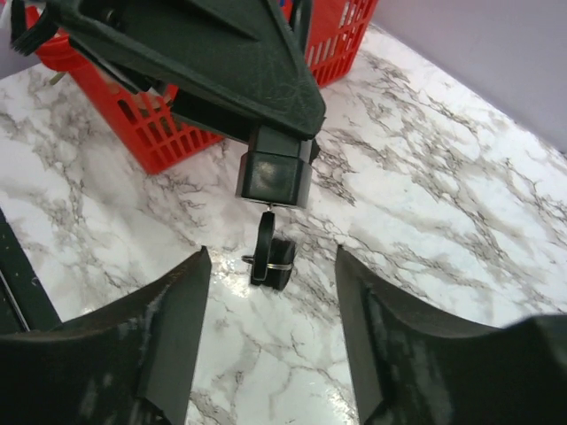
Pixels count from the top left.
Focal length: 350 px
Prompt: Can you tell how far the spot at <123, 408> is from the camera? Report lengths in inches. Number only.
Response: 2.8

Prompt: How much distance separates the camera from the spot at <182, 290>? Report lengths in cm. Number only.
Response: 11.1

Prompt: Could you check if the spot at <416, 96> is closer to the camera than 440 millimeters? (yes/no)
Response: no

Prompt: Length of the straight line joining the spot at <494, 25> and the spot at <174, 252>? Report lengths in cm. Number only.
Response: 57.6

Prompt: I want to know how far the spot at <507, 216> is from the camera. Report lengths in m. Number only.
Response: 0.486

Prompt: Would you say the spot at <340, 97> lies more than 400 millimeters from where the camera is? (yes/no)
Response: yes

